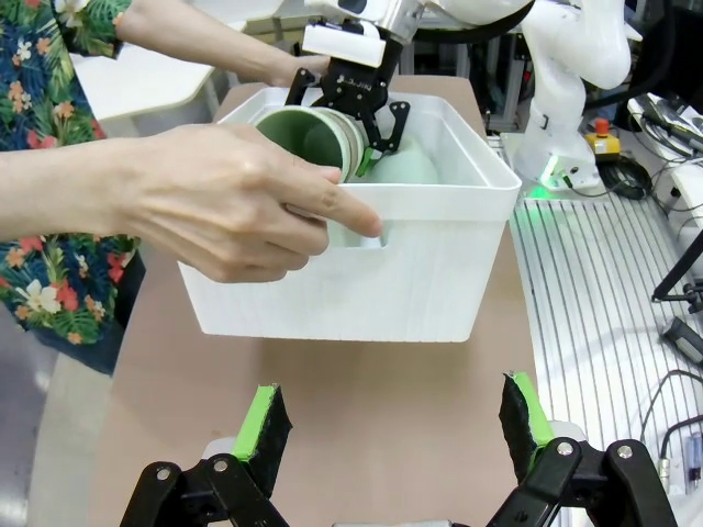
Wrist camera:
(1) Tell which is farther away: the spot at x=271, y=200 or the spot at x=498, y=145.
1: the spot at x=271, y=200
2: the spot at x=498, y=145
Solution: 2: the spot at x=498, y=145
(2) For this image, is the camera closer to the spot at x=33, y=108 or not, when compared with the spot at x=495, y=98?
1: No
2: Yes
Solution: 2: Yes
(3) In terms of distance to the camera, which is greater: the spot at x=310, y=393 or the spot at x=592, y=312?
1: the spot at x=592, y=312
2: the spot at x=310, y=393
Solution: 1: the spot at x=592, y=312
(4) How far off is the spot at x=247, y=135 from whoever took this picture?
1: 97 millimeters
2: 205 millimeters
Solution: 2: 205 millimeters
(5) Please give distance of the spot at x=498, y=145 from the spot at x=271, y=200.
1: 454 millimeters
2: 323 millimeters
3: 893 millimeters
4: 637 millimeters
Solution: 3: 893 millimeters
